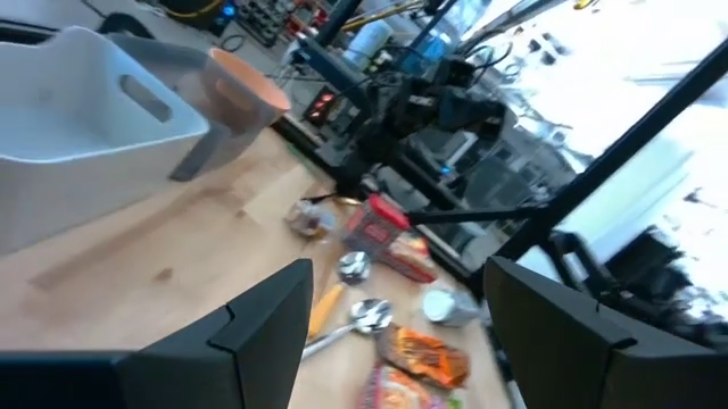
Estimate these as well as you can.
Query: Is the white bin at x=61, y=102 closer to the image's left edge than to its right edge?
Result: yes
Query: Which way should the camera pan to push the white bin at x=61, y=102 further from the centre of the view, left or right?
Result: right
